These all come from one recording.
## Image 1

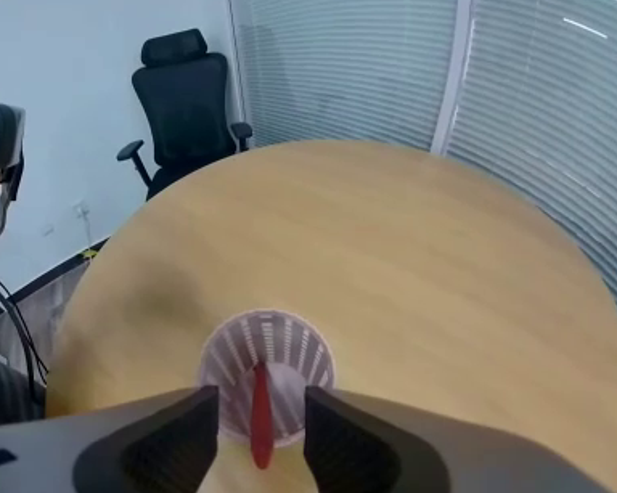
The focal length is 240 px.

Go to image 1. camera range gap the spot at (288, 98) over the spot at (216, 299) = 0.764 m.
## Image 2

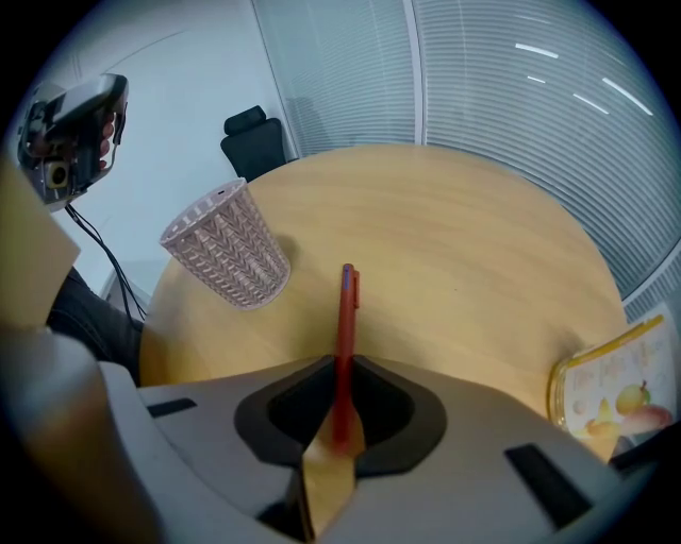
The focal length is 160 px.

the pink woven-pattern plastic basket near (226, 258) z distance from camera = 0.101 m.
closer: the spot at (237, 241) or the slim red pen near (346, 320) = The spot at (237, 241).
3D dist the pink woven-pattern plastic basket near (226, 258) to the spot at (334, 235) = 0.130 m.
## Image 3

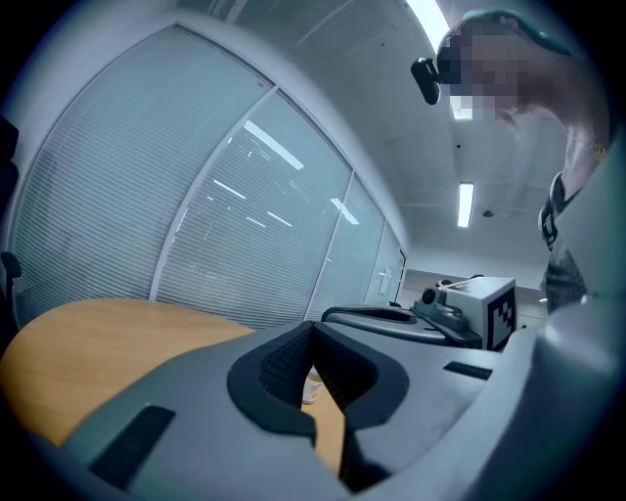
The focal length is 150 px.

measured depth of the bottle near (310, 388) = 0.348 m.
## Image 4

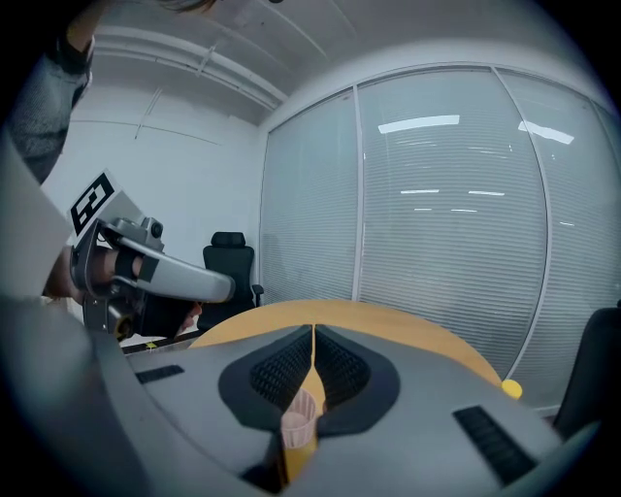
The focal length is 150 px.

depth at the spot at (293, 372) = 0.075 m.
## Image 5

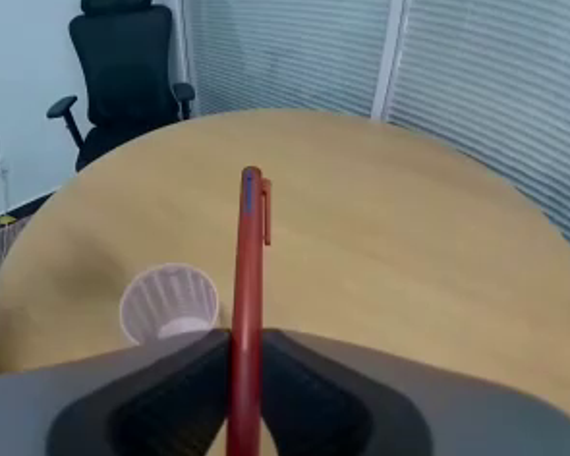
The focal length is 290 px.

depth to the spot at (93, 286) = 0.335 m.
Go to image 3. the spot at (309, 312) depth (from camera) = 1.244 m.
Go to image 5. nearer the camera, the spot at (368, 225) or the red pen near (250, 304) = The red pen near (250, 304).
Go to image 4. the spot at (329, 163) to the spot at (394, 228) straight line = 0.649 m.
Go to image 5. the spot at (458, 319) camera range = 0.356 m.
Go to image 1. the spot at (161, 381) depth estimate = 0.194 m.
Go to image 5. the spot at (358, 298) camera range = 0.369 m.
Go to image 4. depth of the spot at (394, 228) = 0.737 m.
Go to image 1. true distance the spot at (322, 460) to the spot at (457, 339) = 0.244 m.
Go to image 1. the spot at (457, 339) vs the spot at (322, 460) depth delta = 0.178 m.
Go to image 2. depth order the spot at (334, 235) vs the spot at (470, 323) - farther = The spot at (334, 235).
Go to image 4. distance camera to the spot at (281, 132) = 1.273 m.
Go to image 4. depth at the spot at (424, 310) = 0.635 m.
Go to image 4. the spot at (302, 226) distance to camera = 1.143 m.
